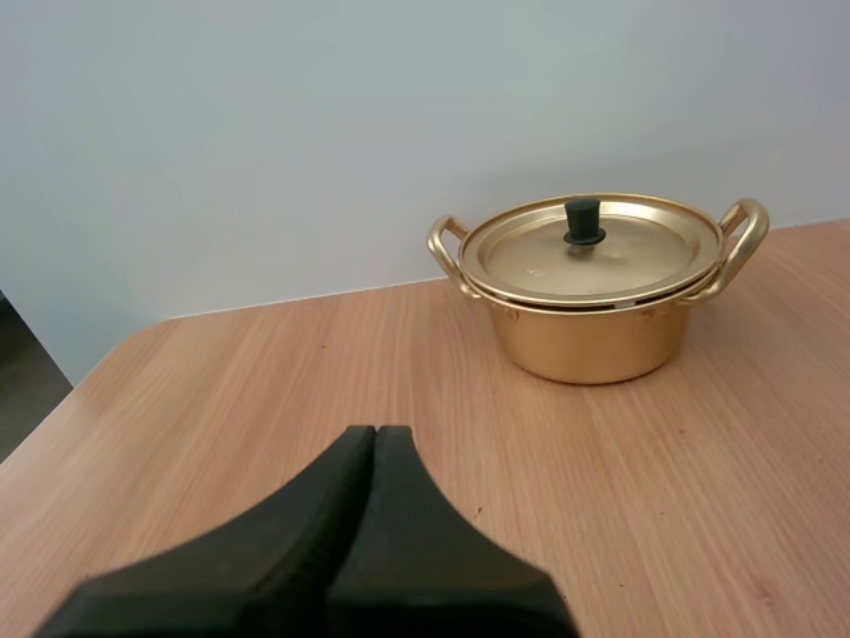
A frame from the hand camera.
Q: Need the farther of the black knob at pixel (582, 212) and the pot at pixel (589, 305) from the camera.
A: black knob
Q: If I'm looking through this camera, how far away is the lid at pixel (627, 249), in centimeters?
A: 31.9
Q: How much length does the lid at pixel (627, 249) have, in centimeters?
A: 16.1
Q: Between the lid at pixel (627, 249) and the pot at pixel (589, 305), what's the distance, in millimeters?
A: 64
